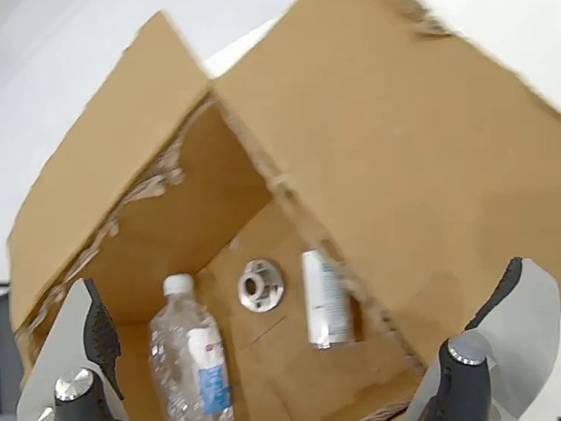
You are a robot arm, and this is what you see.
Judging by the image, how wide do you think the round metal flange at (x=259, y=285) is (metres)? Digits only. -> 0.049
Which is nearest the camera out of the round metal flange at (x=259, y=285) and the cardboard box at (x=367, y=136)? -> cardboard box
